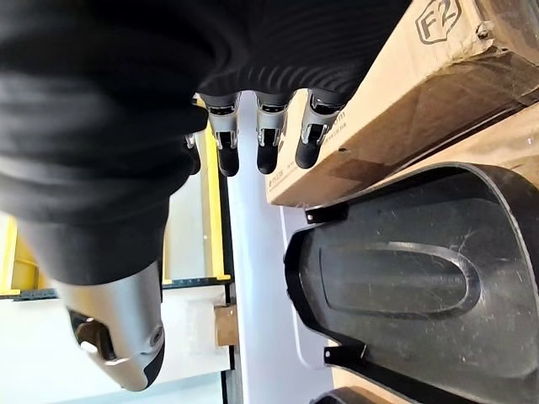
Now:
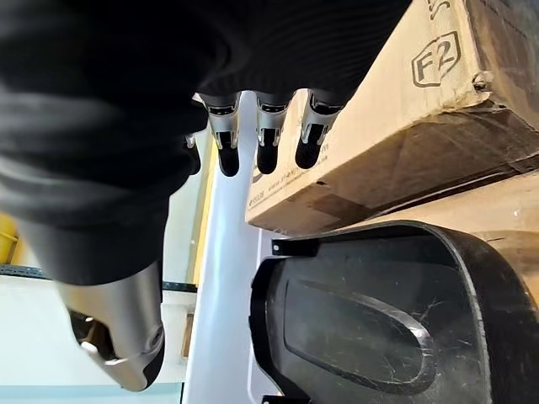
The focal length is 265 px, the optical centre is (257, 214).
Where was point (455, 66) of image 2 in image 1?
[457, 21]
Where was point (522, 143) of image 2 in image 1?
[525, 78]
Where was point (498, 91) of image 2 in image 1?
[499, 36]
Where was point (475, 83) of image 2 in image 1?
[478, 33]
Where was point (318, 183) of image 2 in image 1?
[340, 150]
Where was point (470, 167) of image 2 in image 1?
[480, 110]
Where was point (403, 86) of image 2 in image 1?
[412, 45]
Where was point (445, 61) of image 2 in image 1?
[448, 17]
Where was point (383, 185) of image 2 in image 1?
[401, 141]
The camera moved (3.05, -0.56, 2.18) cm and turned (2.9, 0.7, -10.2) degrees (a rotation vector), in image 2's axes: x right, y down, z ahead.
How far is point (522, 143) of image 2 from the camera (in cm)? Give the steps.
Match in image 1: (525, 78)
Lens distortion: small
Corrected for the turn = (525, 78) rotated by (-2.9, -0.7, 10.2) degrees = (531, 143)
Disparity in x = 531 - 522 = 9 px, too small to triangulate
Depth ≈ 16.4 cm
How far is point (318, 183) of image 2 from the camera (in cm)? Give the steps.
Match in image 1: (340, 150)
Lens distortion: small
Corrected for the turn = (340, 150) rotated by (-2.9, -0.7, 10.2) degrees = (344, 179)
Disparity in x = 344 - 318 = 26 px
Pixels from centre = 344 - 257 = 87 px
Depth = (focal length * move right - pixels from centre * move ahead) / disparity = (265 * 3.05 - 87 * 2.18) / 26 = (808.25 - 189.66) / 26 = 618.59 / 26 = 23.8 cm
